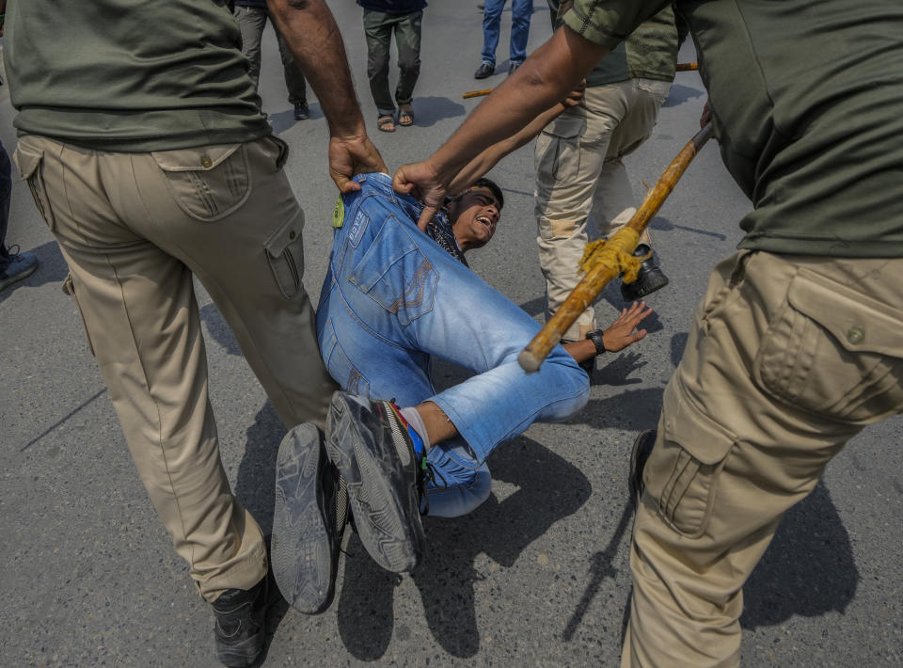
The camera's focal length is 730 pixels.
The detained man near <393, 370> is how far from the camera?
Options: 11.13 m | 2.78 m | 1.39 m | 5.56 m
1.39 m

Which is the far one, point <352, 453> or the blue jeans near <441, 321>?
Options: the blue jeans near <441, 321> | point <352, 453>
the blue jeans near <441, 321>

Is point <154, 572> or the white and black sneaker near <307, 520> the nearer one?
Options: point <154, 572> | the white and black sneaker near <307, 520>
the white and black sneaker near <307, 520>

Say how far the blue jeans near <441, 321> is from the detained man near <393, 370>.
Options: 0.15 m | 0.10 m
0.15 m

